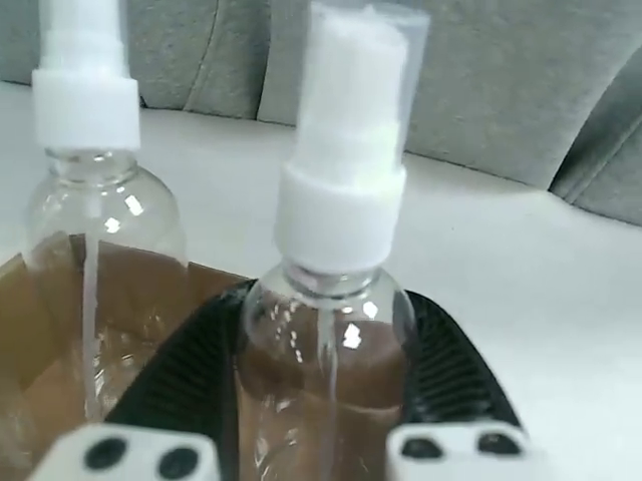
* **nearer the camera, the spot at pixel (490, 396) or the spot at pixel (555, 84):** the spot at pixel (490, 396)
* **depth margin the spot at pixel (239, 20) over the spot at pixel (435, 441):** 11.1 inches
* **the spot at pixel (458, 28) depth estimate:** 12.5 inches
